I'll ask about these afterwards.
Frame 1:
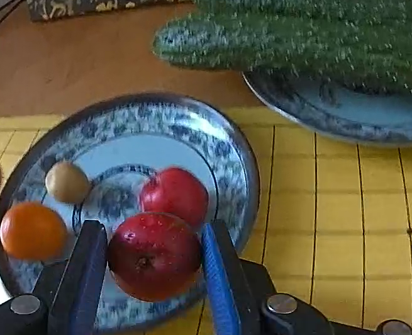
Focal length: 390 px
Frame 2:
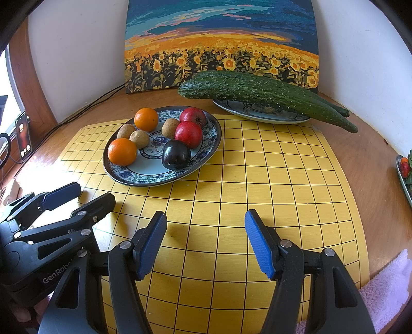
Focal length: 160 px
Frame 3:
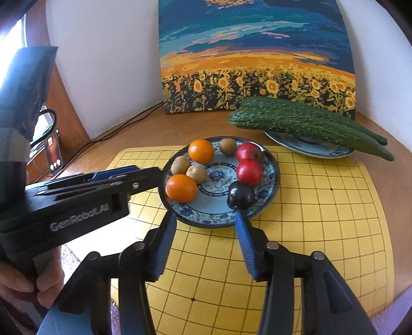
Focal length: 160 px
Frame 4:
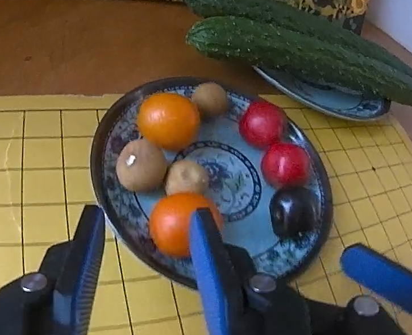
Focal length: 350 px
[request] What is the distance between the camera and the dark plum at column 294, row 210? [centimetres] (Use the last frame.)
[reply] Approximately 18.3 cm.
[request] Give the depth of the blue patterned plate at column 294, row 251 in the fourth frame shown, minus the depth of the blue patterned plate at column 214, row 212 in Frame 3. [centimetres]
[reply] 2.5 cm.
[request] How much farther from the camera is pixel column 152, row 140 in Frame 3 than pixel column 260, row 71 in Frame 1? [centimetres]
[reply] 11.9 cm.
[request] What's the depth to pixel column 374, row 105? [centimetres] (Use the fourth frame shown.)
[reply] Approximately 30.0 cm.
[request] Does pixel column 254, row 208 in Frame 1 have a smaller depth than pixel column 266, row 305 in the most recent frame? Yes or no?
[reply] No.
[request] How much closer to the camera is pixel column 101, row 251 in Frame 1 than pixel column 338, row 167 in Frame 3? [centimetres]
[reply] 6.7 cm.
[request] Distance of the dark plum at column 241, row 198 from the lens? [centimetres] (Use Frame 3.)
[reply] Approximately 14.6 cm.
